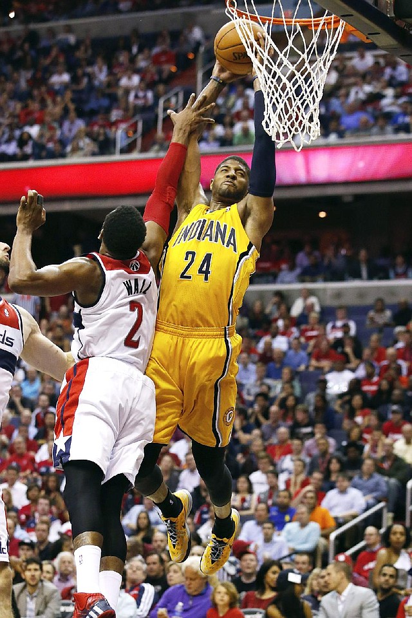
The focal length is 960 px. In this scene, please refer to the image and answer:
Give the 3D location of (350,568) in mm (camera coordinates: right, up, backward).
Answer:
(1298, -2328, -8641)

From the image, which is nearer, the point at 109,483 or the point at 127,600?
the point at 109,483

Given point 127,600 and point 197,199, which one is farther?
point 127,600

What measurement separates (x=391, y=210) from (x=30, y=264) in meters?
18.0

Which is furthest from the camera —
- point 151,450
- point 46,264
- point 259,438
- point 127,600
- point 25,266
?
point 46,264

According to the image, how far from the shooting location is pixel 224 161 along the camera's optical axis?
6.02m

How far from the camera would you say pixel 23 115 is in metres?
22.4

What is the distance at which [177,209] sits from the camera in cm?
620

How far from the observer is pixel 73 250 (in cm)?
2286

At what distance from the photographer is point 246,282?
5.77m

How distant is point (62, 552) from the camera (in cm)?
1070

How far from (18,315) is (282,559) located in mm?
5036

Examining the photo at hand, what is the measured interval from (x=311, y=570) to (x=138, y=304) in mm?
5540

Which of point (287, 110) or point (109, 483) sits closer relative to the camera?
point (109, 483)

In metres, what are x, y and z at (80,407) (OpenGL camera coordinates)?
(-0.63, -0.50, -4.85)

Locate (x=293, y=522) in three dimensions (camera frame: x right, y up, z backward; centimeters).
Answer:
(95, -230, -1036)

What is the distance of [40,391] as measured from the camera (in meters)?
15.7

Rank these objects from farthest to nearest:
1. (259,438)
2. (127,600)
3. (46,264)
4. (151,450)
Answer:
1. (46,264)
2. (259,438)
3. (127,600)
4. (151,450)

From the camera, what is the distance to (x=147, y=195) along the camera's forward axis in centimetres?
1989

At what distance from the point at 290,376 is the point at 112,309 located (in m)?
9.36

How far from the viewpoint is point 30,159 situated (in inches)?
822

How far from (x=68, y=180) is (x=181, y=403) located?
15.2 m

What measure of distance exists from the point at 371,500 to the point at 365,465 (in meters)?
0.40
